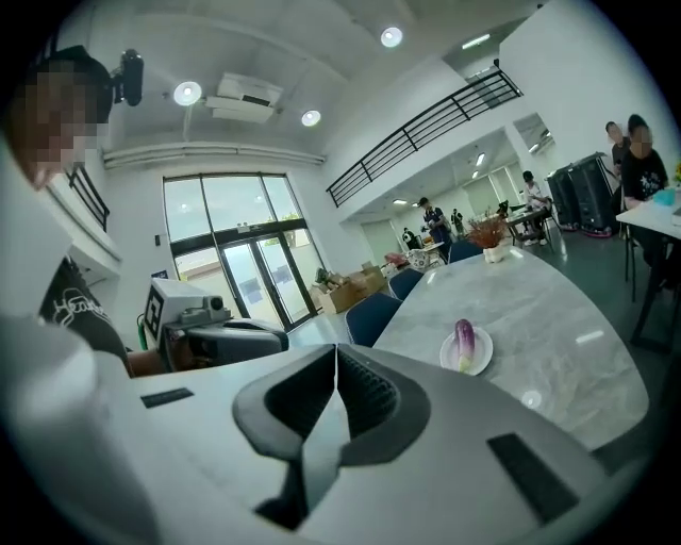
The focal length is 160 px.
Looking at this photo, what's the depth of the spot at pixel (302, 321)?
4.11m

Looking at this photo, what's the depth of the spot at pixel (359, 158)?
4.35m

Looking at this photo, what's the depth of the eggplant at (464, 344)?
0.32m

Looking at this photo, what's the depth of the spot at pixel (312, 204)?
5.02m

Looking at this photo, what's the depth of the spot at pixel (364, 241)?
6.13m

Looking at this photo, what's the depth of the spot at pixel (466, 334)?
0.32m

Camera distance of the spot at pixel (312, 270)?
4.73m

